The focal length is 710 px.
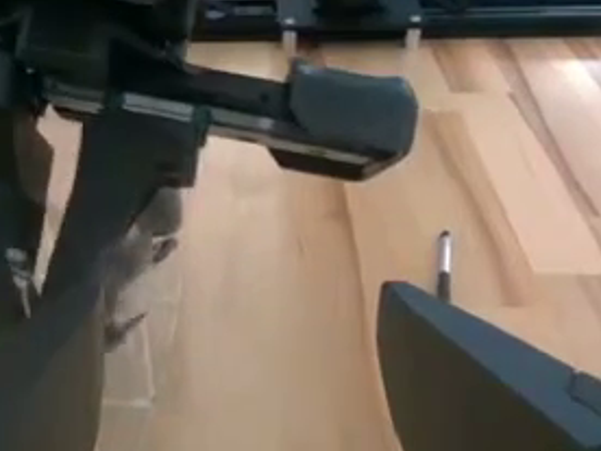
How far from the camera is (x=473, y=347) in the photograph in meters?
0.087

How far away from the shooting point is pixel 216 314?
369mm

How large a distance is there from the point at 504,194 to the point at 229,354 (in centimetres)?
21.0

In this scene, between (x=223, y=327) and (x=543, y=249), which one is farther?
(x=543, y=249)

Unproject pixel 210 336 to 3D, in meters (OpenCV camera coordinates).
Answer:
(-0.046, 0.056, 0.357)

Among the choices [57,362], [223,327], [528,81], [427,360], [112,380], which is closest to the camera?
[57,362]

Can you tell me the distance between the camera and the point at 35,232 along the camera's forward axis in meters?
0.198

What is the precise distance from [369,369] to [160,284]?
12.0 centimetres

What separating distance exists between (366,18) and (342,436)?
0.410m

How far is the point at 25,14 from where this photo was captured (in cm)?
17.1

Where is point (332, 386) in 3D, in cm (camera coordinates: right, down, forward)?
(1.3, 7.4, 33.8)

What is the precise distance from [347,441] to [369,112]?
0.178 m

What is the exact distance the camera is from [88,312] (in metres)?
0.089

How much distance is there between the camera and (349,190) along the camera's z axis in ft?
1.505

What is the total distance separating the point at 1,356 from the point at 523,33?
0.639m

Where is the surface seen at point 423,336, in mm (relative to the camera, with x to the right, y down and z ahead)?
(15, 14, 95)

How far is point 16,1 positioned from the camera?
17.1 centimetres

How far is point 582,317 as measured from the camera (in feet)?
1.259

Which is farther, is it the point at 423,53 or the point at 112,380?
the point at 423,53

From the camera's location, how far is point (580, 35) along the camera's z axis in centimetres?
64.7

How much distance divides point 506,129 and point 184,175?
15.08 inches

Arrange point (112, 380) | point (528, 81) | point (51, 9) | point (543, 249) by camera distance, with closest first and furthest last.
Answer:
point (51, 9)
point (112, 380)
point (543, 249)
point (528, 81)

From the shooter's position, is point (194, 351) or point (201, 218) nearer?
point (194, 351)
